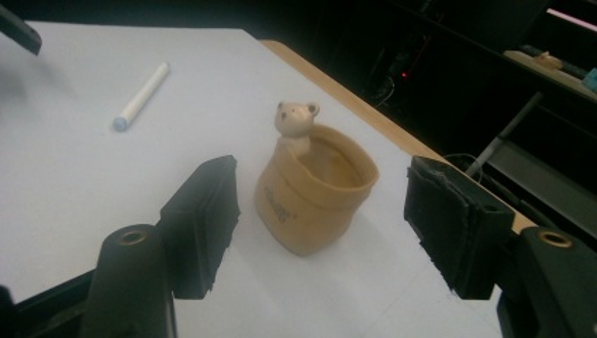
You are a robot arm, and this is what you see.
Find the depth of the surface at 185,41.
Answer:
18.8 inches
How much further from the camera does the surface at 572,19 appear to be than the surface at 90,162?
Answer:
34.0 inches
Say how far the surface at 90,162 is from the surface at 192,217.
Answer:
9.2 inches
